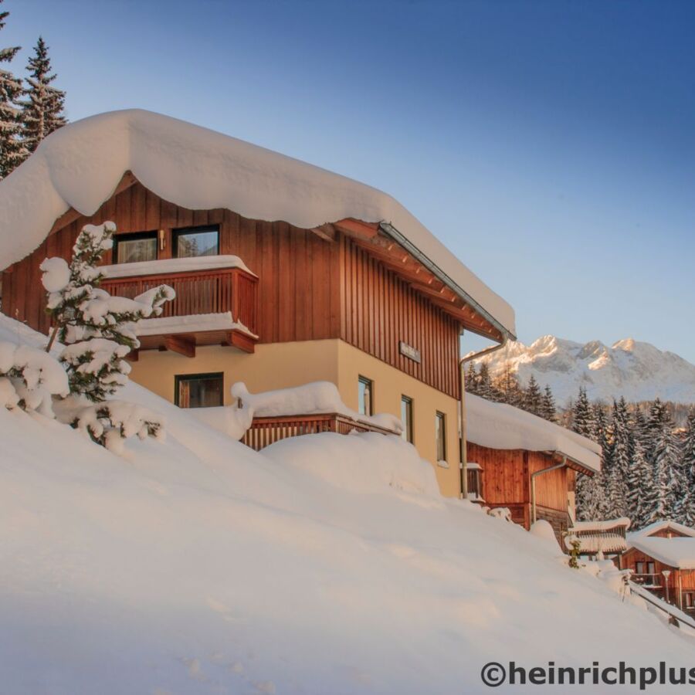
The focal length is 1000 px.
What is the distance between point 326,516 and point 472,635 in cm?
312

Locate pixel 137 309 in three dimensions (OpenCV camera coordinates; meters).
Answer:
(-1.95, -0.36, 9.28)

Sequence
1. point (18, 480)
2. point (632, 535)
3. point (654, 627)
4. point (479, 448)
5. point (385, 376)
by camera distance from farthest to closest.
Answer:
point (632, 535) > point (479, 448) > point (385, 376) > point (654, 627) > point (18, 480)

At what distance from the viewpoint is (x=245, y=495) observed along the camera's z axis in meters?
10.3

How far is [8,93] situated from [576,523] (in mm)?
29810

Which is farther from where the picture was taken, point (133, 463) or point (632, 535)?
point (632, 535)

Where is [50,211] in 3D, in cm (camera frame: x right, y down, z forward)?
(-596, -273, 2002)

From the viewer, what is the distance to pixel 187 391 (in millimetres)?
19969

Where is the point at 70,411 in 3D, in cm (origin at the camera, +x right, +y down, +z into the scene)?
(-255, 59, 920)

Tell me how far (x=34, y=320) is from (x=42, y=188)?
2822 millimetres

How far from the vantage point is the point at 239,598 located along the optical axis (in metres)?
7.13

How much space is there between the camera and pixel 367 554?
9531 millimetres

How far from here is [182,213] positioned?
810 inches

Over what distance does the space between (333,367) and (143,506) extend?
10790mm

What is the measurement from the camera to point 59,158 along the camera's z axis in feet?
63.7

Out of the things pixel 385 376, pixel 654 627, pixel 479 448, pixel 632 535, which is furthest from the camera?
pixel 632 535

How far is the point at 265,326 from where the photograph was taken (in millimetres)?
19375

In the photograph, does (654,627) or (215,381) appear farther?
(215,381)

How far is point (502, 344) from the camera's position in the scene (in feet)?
87.2

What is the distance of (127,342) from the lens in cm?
943

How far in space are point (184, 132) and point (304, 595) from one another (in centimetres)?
1291

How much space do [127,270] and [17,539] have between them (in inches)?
529
